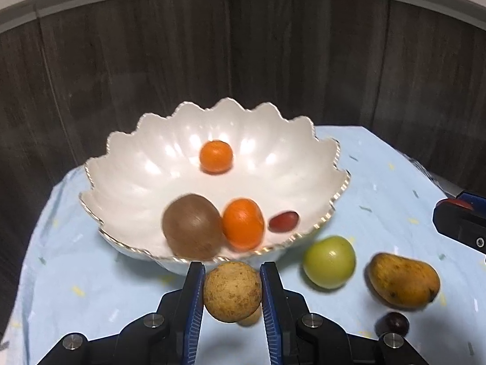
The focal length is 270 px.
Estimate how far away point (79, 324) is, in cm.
19.7
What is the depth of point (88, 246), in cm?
26.7
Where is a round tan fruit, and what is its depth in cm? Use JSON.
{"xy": [232, 291], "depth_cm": 10.4}
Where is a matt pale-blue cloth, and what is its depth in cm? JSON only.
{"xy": [390, 183], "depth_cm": 33.4}
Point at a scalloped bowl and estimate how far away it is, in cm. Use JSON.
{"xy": [130, 183], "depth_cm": 31.9}
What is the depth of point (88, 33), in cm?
35.4
